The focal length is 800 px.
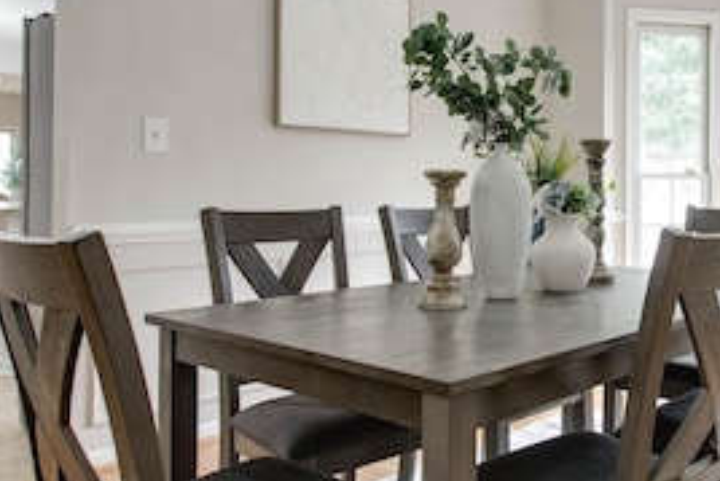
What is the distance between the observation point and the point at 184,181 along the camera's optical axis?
3365 millimetres

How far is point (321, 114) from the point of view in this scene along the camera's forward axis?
3699 millimetres

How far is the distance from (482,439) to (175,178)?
1.57 m

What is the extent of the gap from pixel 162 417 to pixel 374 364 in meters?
0.63

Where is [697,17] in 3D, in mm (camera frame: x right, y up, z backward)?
(1980, 1322, -4360)

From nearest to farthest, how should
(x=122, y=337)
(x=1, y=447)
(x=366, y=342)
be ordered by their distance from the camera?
(x=122, y=337)
(x=366, y=342)
(x=1, y=447)

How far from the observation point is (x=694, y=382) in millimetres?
2262

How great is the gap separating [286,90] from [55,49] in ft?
2.90

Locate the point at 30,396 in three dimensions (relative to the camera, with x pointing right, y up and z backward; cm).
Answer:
(-49, -23, -143)

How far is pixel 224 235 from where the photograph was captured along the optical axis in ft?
7.55

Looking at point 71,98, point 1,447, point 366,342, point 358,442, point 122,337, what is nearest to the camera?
point 122,337

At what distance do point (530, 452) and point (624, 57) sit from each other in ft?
10.9

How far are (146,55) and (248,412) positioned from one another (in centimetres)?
163

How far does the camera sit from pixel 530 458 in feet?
5.42

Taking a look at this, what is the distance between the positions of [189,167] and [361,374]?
7.17 feet

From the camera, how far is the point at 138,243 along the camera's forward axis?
10.7 feet

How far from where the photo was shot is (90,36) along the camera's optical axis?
3.09 metres

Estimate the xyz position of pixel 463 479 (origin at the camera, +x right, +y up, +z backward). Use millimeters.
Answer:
(161, -355, -1228)

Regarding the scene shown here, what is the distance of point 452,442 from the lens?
1215 mm

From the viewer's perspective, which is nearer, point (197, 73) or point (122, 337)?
point (122, 337)

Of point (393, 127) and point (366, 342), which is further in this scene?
point (393, 127)

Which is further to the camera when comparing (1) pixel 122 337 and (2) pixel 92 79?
(2) pixel 92 79

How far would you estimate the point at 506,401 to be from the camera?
1318 millimetres
